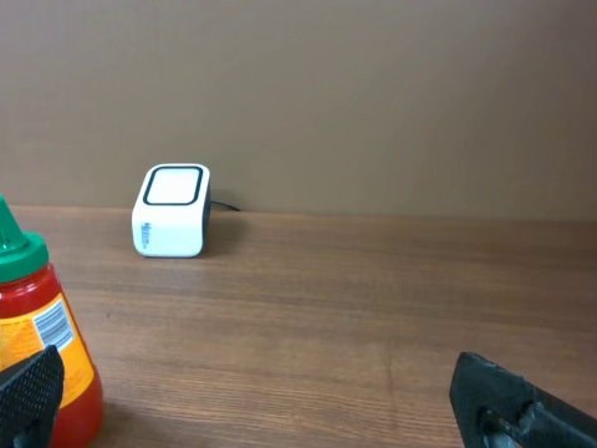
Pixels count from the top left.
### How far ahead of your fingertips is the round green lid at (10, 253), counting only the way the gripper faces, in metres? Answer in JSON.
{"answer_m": 0.121}

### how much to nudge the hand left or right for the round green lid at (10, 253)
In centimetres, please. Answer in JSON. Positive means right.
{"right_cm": -13.7}

